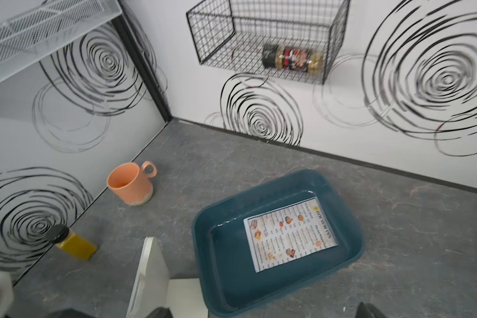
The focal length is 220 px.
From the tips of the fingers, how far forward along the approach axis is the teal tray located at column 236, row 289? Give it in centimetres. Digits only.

28.7

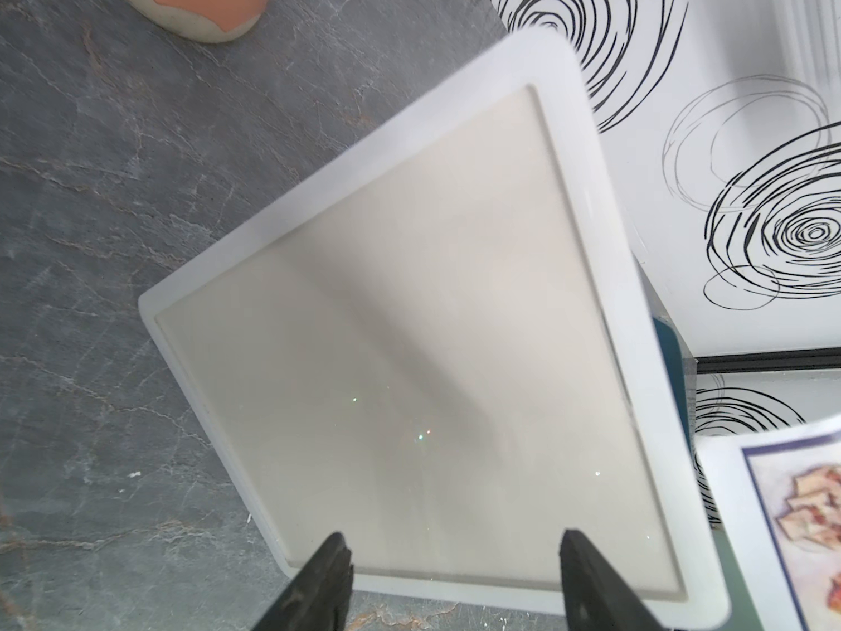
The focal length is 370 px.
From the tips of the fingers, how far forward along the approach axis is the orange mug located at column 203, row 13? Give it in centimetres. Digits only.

18.4

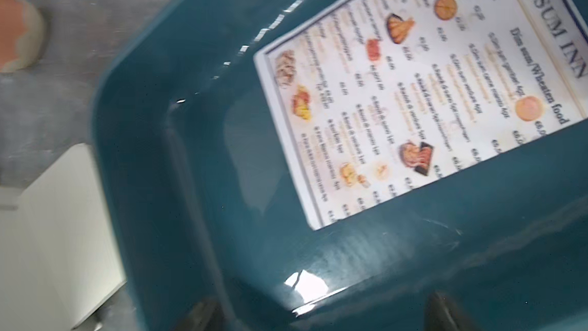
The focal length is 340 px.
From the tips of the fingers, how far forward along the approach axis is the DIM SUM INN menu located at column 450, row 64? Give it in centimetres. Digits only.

15.2

